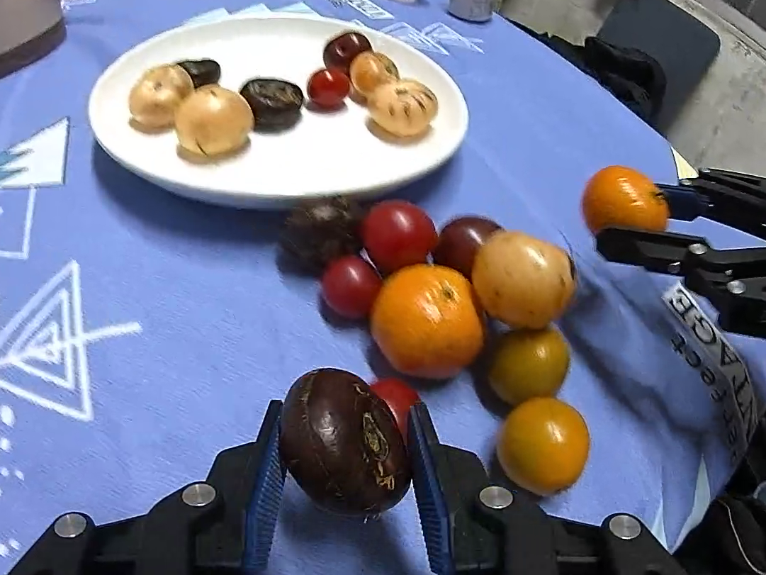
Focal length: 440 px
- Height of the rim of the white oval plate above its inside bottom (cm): 3.0
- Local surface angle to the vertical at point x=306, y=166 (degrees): 89
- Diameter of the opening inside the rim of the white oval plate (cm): 24.7
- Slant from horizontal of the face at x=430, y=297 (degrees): 10
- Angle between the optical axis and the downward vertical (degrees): 39
